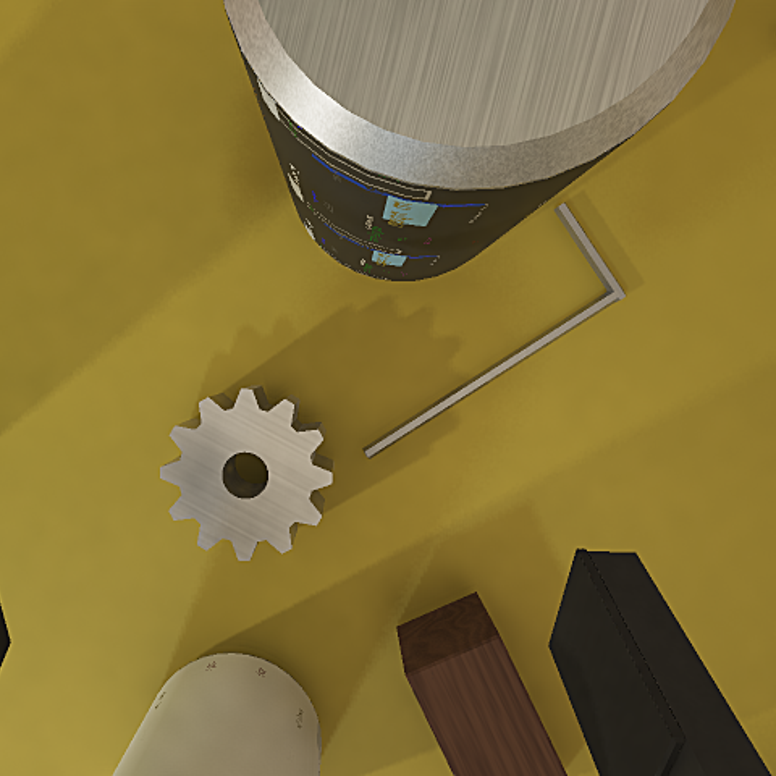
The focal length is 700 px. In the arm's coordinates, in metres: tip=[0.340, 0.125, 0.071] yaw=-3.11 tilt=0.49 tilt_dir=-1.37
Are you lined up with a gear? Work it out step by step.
Gear: at (235, 495)
Where the gripper would land: (306, 503)
Error right in the picture ≈ -0.020 m
Error up in the picture ≈ 0.002 m
Picture right, in the arm's axes = (cos(yaw), sin(yaw)) = (cos(-3.11), sin(-3.11)) = (-1.000, -0.032)
Picture up, in the arm's axes = (-sin(yaw), cos(yaw)) = (0.032, -1.000)
Move = error right × picture right + error up × picture up = -0.020 × (-1.000, -0.032) + 0.002 × (0.032, -1.000) = (0.020, -0.001) m
New position = tip + move = (0.340, 0.125) + (0.020, -0.001) = (0.360, 0.124) m
Distance to move = √(0.020² + (-0.001)²) = 0.02002 m
Lined up (within 0.02 m)? 0.02002 ≥ 0.02, so no
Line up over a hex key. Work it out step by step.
Hex key: at (522, 351)
Where the gripper would land: (306, 503)
Error right in the picture ≈ 0.060 m
Error up in the picture ≈ 0.041 m
Picture right, in the arm's axes = (cos(yaw), sin(yaw)) = (cos(-3.11), sin(-3.11)) = (-1.000, -0.032)
Picture up, in the arm's axes = (-sin(yaw), cos(yaw)) = (0.032, -1.000)
Move = error right × picture right + error up × picture up = 0.060 × (-1.000, -0.032) + 0.041 × (0.032, -1.000) = (-0.059, -0.043) m
New position = tip + move = (0.340, 0.125) + (-0.059, -0.043) = (0.281, 0.082) m
Distance to move = √((-0.059)² + (-0.043)²) = 0.073 m
Already lined up (within 0.02 m)? 0.073 ≥ 0.02, so no
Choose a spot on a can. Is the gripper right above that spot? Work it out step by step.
Can: at (455, 110)
Where the gripper would land: (306, 503)
Error right in the picture ≈ 0.023 m
Error up in the picture ≈ 0.069 m
Picture right, in the arm's axes = (cos(yaw), sin(yaw)) = (cos(-3.11), sin(-3.11)) = (-1.000, -0.032)
Picture up, in the arm's axes = (-sin(yaw), cos(yaw)) = (0.032, -1.000)
Move = error right × picture right + error up × picture up = 0.023 × (-1.000, -0.032) + 0.069 × (0.032, -1.000) = (-0.021, -0.070) m
New position = tip + move = (0.340, 0.125) + (-0.021, -0.070) = (0.319, 0.055) m
Distance to move = √((-0.021)² + (-0.070)²) = 0.073 m
Lined up (within 0.02 m)? 0.073 ≥ 0.02, so no
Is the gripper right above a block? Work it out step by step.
Block: at (474, 694)
Where the gripper would land: (306, 503)
Error right in the picture ≈ 0.044 m
Error up in the picture ≈ -0.045 m
Picture right, in the arm's axes = (cos(yaw), sin(yaw)) = (cos(-3.11), sin(-3.11)) = (-1.000, -0.032)
Picture up, in the arm's axes = (-sin(yaw), cos(yaw)) = (0.032, -1.000)
Move = error right × picture right + error up × picture up = 0.044 × (-1.000, -0.032) + (-0.045) × (0.032, -1.000) = (-0.045, 0.044) m
New position = tip + move = (0.340, 0.125) + (-0.045, 0.044) = (0.295, 0.169) m
Distance to move = √((-0.045)² + 0.044²) = 0.063 m
Lined up (within 0.02 m)? 0.063 ≥ 0.02, so no
